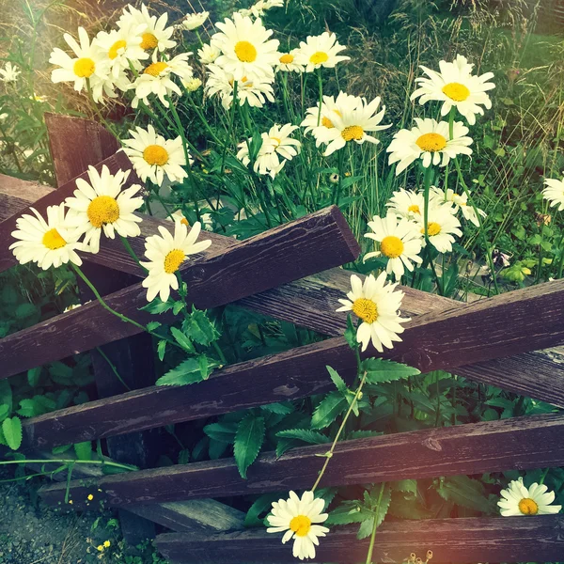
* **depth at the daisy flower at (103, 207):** 91.5 cm
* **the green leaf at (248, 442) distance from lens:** 113.2 cm
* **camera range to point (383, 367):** 96.0 cm
